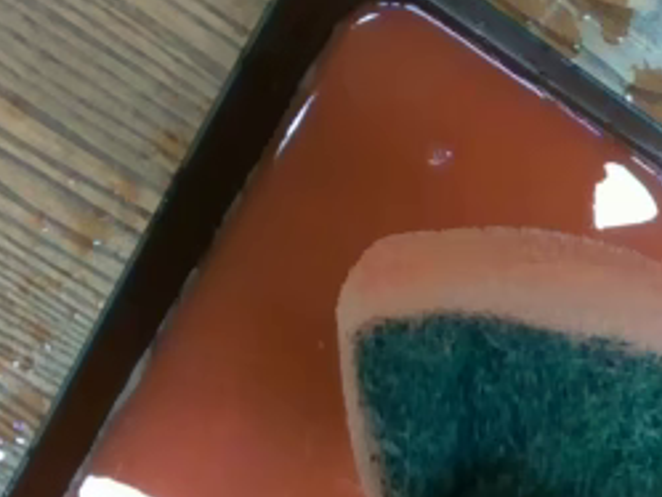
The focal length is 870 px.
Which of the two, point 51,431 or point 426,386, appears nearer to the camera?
point 426,386

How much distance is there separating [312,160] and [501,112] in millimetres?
52

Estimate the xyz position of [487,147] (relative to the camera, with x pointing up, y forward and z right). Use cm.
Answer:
(2.7, 22.9, 4.2)

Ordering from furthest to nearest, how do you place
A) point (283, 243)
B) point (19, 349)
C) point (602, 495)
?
1. point (19, 349)
2. point (283, 243)
3. point (602, 495)

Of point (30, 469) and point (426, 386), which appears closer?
point (426, 386)

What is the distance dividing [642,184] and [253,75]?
10.2 centimetres

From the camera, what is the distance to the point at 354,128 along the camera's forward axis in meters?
0.235

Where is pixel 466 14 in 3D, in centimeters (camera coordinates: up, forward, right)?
(5.9, 22.1, 3.5)

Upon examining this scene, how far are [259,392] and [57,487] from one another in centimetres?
6.2

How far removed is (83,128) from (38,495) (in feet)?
0.329

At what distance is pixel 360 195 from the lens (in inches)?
9.39

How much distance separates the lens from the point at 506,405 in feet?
0.237

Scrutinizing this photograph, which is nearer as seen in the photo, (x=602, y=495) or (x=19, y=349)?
(x=602, y=495)

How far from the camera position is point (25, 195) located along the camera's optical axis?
25.9 cm

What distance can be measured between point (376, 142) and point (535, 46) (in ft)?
0.159

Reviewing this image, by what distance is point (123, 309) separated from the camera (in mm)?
229

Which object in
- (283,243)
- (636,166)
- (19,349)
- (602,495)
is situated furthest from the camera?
(19,349)

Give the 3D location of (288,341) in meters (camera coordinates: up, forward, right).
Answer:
(-0.026, 0.250, -0.011)

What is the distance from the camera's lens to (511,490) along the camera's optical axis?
0.235 ft

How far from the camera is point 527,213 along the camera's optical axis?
23.0cm

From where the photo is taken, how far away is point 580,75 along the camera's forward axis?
0.718 feet

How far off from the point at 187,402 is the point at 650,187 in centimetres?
14.4

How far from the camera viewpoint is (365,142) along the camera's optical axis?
0.235 metres
